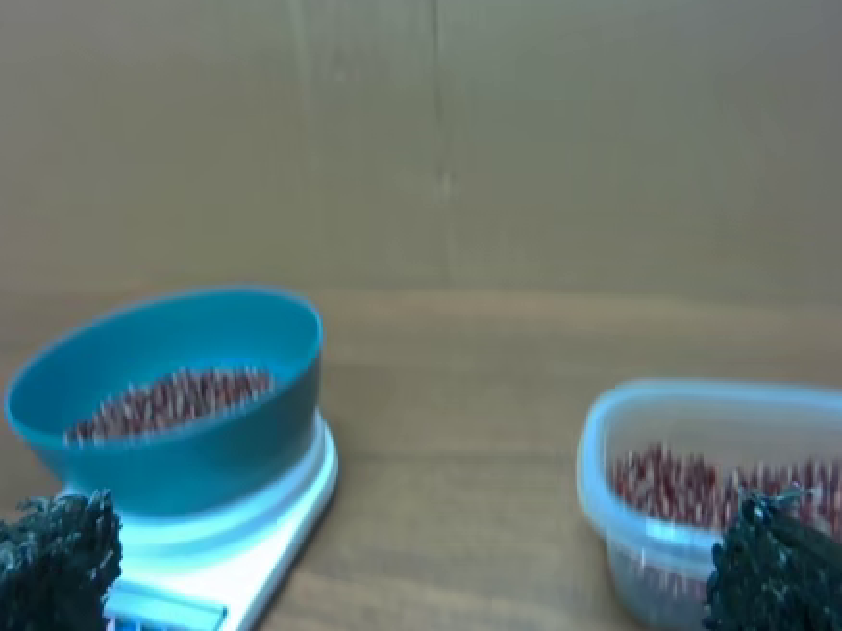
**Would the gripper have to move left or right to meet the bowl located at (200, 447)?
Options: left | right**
left

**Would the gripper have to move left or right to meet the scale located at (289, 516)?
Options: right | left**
left

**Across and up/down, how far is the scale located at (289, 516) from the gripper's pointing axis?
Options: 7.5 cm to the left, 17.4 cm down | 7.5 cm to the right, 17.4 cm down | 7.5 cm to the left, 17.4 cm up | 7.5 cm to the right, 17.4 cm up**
7.5 cm to the left, 17.4 cm down

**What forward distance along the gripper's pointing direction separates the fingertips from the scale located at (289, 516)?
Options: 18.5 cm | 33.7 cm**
18.5 cm

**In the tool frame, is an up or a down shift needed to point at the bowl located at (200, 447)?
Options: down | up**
down

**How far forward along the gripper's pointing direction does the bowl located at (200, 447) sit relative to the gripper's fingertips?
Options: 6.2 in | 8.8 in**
6.2 in

